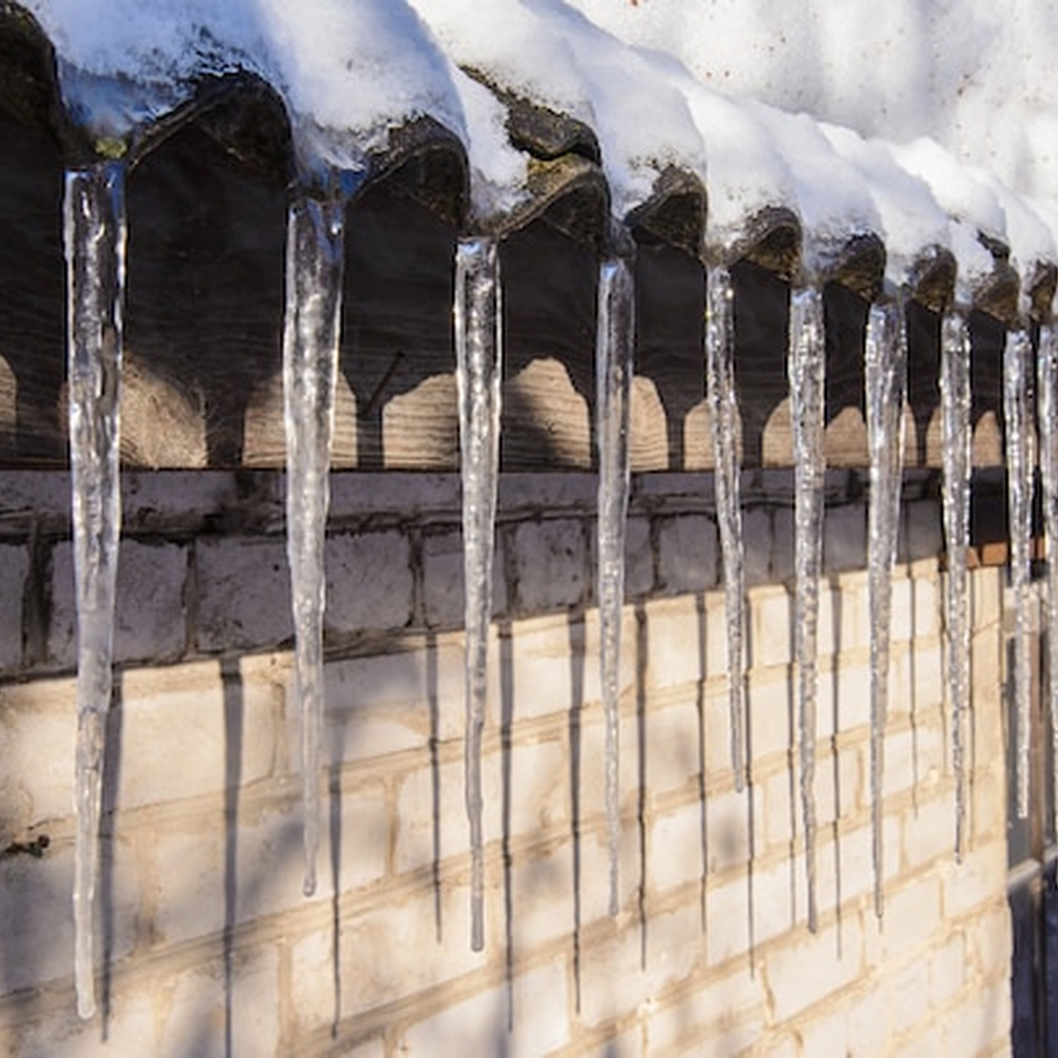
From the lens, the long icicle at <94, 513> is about 64.7 cm away.
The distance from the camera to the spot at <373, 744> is 111.6 cm.
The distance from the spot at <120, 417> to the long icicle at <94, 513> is 5.3 cm.
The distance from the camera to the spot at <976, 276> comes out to 96.8 cm.
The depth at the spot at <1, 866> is 90.0 cm.
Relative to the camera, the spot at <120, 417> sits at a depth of 62.2 cm.
